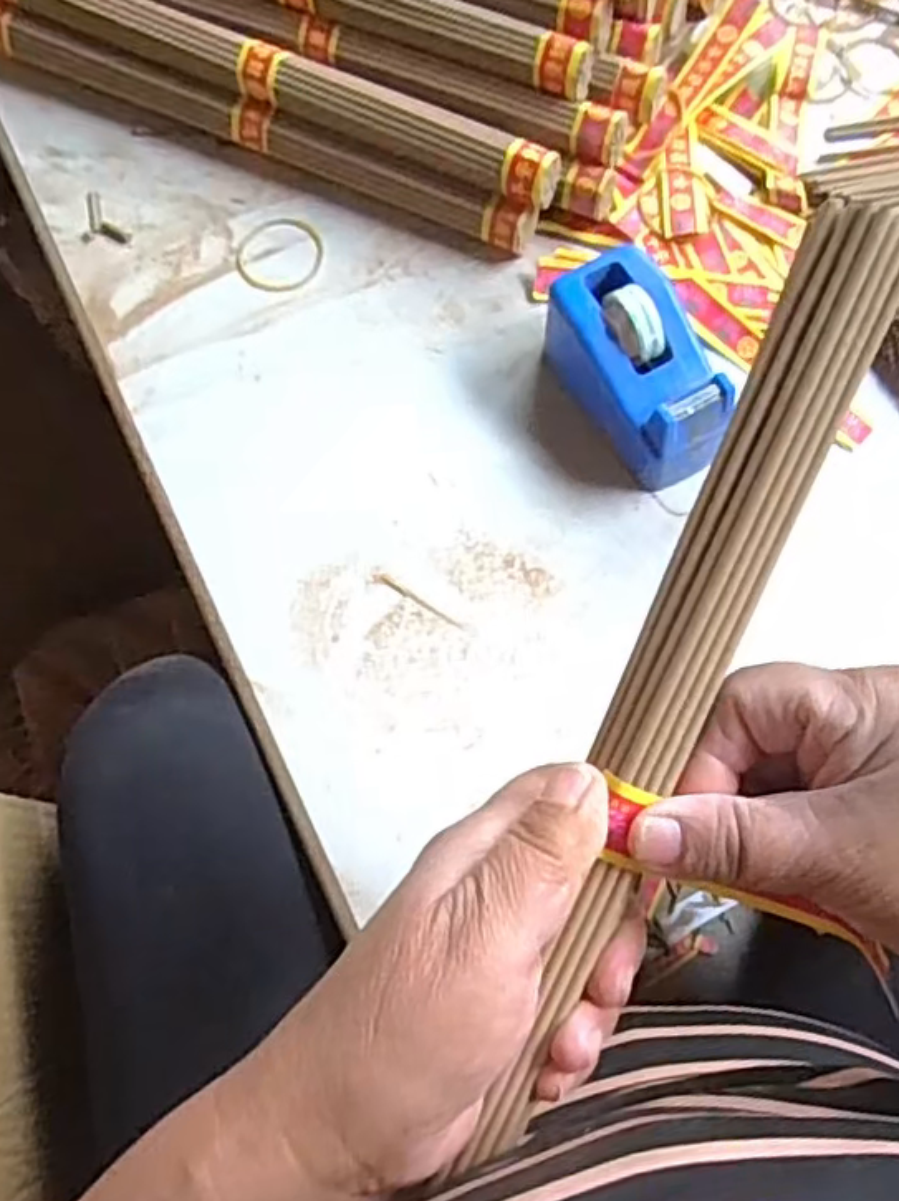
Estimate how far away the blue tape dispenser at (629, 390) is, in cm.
44.7
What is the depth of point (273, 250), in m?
0.49
